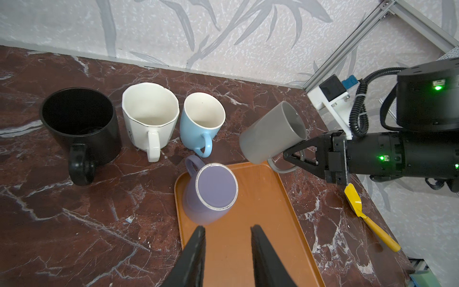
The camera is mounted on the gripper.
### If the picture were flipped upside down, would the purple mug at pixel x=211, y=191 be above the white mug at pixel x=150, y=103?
yes

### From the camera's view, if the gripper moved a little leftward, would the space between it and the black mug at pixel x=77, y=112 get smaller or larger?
smaller

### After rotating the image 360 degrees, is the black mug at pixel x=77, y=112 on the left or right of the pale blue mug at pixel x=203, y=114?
left

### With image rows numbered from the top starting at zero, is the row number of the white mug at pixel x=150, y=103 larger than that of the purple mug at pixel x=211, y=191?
no

